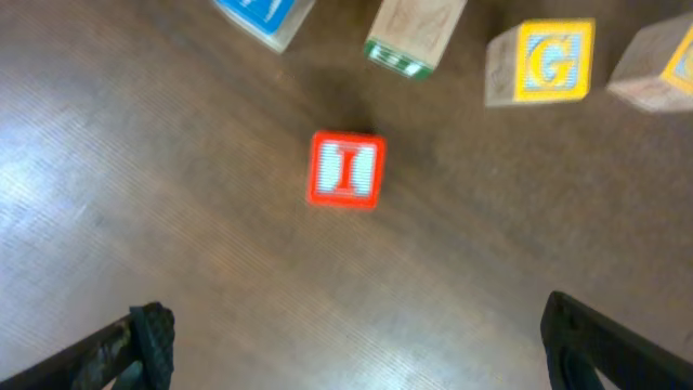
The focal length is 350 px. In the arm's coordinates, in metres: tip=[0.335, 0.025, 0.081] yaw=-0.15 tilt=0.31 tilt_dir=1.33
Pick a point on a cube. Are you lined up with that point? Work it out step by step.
Cube: pixel (415, 23)
Spot straight below the gripper: (340, 233)
Error right in the image ≈ 0.029 m
Error up in the image ≈ 0.094 m
Image right, in the arm's axes = (cos(yaw), sin(yaw)) = (cos(-0.15), sin(-0.15)) = (0.989, -0.149)
Image up, in the arm's axes = (-sin(yaw), cos(yaw)) = (0.149, 0.989)
Move = error right · image right + error up · image up = 0.029 · (0.989, -0.149) + 0.094 · (0.149, 0.989) = (0.043, 0.089) m
Target = tip + move = (0.335, 0.025) + (0.043, 0.089) = (0.378, 0.114) m
Length of the move = √(0.043² + 0.089²) = 0.099 m
Lined up (within 0.02 m)? 0.099 ≥ 0.02, so no
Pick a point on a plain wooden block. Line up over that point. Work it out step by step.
Plain wooden block: pixel (651, 81)
Spot straight below the gripper: (340, 233)
Error right in the image ≈ 0.136 m
Error up in the image ≈ 0.075 m
Image right, in the arm's axes = (cos(yaw), sin(yaw)) = (cos(-0.15), sin(-0.15)) = (0.989, -0.149)
Image up, in the arm's axes = (-sin(yaw), cos(yaw)) = (0.149, 0.989)
Move = error right · image right + error up · image up = 0.136 · (0.989, -0.149) + 0.075 · (0.149, 0.989) = (0.146, 0.054) m
Target = tip + move = (0.335, 0.025) + (0.146, 0.054) = (0.481, 0.079) m
Length of the move = √(0.146² + 0.054²) = 0.156 m
Lined up before the move (within 0.02 m)? 0.156 ≥ 0.02, so no
